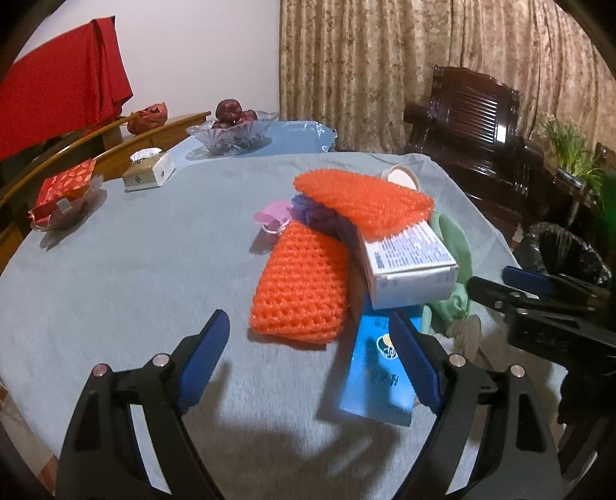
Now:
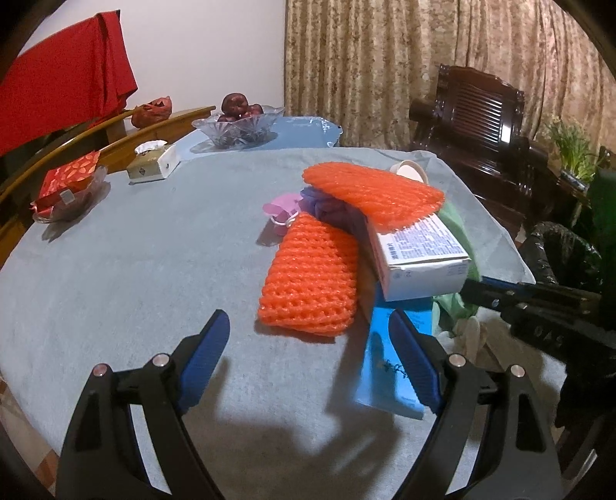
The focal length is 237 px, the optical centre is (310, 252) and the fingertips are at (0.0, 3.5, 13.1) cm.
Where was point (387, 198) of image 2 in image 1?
[374, 206]
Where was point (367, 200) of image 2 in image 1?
[354, 208]
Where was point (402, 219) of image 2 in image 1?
[389, 227]
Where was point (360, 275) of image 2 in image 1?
[351, 283]
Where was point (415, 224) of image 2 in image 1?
[403, 232]
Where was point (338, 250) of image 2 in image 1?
[328, 259]
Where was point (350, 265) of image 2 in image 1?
[340, 273]
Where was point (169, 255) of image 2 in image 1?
[164, 263]
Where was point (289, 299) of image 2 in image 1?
[279, 308]
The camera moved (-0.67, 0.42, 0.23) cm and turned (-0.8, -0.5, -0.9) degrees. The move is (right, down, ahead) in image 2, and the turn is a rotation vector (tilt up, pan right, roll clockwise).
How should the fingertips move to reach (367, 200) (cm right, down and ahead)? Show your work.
Same point in image 1: (354, 208)
Lens distortion: small
With the camera's turn undone = (354, 208) rotated by (0.8, 0.5, 0.9) degrees = (357, 205)
Disparity in x = 357 − 367 = -10 px
Pixels from centre = 357 − 310 = 47 px
Depth = (focal length × move right − pixels from centre × move ahead) / disparity = (237 × (-0.67) − 47 × 0.23) / (-10) = (-158.79 − 10.81) / (-10) = -169.6 / (-10) = 17.0 cm
Right of the camera ≈ 4.3 cm
Down from the camera ≈ -3.9 cm
From the fingertips = (right, down, depth) − fingertips = (4.3, -3.9, 17.0) − (0.0, 3.5, 13.1) = (4.3, -7.4, 3.9) cm
Is that point where the fingertips would close? no
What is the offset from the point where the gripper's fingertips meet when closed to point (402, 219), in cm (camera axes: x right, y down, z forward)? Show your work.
Same point in image 1: (389, 227)
Lens distortion: too large to triangulate
Depth by eye ≈ 15.1 cm
Right of the camera ≈ 6.2 cm
Down from the camera ≈ -2.2 cm
From the fingertips = (right, down, depth) − fingertips = (6.2, -2.2, 15.1) − (0.0, 3.5, 13.1) = (6.2, -5.7, 2.0) cm
Is that point where the fingertips would close? no
